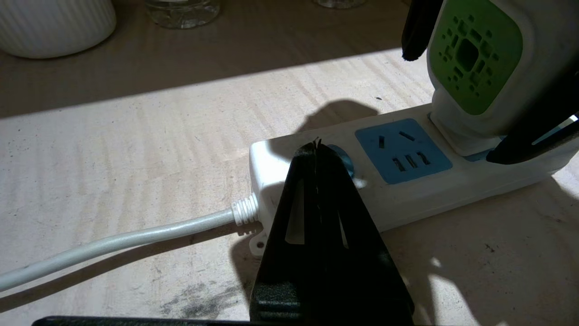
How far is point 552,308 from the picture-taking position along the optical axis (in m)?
0.121

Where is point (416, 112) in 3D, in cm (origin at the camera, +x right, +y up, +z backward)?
(6.2, 2.7, -14.3)

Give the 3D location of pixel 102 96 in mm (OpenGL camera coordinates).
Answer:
(-120, 46, -185)

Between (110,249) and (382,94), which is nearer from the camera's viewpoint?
(110,249)

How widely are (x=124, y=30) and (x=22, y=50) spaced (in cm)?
6.7

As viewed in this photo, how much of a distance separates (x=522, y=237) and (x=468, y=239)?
0.088 ft

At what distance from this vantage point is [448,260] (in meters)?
0.130

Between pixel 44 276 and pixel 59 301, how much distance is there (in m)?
0.012

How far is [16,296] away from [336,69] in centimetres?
21.0

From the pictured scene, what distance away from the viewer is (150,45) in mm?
218

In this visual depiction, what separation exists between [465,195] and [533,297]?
0.051 meters

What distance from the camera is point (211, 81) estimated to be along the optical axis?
19.7 centimetres

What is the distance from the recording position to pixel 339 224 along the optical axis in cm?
8.5

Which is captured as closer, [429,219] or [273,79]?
[429,219]

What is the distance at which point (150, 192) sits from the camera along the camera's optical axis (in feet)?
0.479

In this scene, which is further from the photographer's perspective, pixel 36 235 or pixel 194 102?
pixel 194 102

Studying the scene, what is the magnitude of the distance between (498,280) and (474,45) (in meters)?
0.100

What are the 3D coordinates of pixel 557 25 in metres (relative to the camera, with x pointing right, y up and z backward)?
(0.067, 0.036, -0.073)

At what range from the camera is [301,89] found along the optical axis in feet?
0.641

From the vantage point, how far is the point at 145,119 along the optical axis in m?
0.173

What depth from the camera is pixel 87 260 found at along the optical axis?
0.125 m
